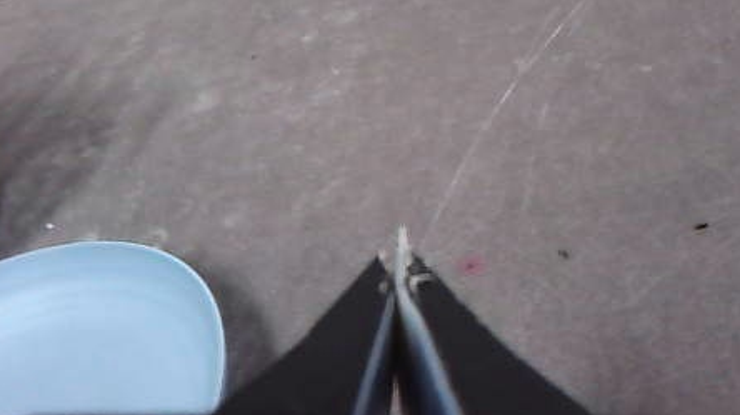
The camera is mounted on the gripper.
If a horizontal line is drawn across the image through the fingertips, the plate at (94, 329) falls below it.
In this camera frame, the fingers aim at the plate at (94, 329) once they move down.
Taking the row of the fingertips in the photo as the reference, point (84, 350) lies below it.
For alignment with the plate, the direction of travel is left.
